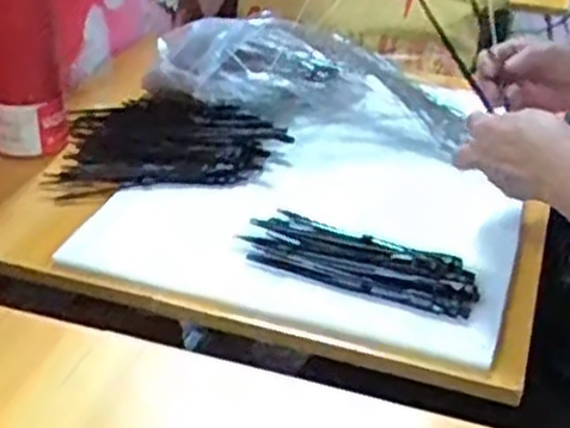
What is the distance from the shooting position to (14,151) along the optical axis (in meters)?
0.903

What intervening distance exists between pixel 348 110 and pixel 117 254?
1.257 feet

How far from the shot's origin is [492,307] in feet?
2.311

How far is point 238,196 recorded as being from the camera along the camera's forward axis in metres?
0.837

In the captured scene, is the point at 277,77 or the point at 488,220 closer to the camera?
the point at 488,220

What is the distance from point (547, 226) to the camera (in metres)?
0.780

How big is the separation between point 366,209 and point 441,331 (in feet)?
0.822

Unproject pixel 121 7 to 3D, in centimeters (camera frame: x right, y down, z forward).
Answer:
(-22.4, -28.2, 117.6)

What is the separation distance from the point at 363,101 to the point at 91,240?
40.0 centimetres

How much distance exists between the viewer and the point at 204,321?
709 millimetres

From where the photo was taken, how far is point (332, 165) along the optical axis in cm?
93.0

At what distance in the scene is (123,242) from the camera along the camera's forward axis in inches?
29.72

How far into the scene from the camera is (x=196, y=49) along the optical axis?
101.3 centimetres

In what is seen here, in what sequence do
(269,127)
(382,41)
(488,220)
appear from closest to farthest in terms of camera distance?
(488,220)
(269,127)
(382,41)

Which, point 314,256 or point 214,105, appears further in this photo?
point 214,105

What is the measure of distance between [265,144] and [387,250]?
21.6 cm

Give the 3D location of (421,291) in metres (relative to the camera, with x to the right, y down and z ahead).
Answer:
(0.112, 0.063, 0.716)

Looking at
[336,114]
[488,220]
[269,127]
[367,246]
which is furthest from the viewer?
[336,114]

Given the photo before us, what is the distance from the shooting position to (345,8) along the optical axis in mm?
1234

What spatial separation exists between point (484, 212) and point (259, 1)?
61.5 centimetres

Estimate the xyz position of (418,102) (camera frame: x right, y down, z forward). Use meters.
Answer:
(0.148, -0.124, 0.961)

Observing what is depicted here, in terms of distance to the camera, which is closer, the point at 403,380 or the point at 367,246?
the point at 403,380

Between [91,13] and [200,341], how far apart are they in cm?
57.0
